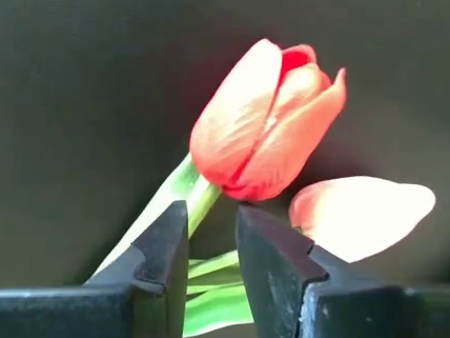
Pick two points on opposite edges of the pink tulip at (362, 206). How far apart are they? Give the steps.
Physical size ≈ 2.7 cm
Opposite edges: (357, 176), (371, 254)
Apparent size = √((371 − 357)² + (254 − 176)²) = 79 px
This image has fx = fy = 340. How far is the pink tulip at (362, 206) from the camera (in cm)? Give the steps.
Distance = focal length × physical size / apparent size = 340 × 2.7 / 79 = 11.6 cm
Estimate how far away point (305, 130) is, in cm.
9.2
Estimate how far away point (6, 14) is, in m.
0.097
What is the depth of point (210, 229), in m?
0.140
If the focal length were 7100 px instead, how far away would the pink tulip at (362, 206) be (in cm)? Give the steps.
Distance = focal length × physical size / apparent size = 7100 × 2.7 / 79 = 242.7 cm
